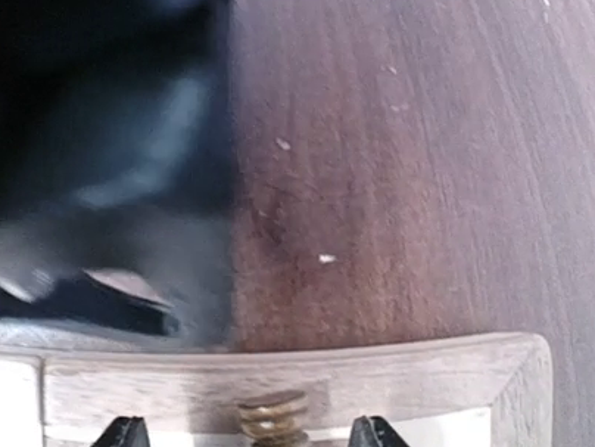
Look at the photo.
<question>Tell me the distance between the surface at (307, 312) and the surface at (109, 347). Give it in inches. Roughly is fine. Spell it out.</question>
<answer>Two inches.</answer>
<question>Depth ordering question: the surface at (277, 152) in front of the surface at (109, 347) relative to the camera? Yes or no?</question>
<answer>No.</answer>
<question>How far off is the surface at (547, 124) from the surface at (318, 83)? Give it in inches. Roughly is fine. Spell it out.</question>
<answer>Four inches.</answer>
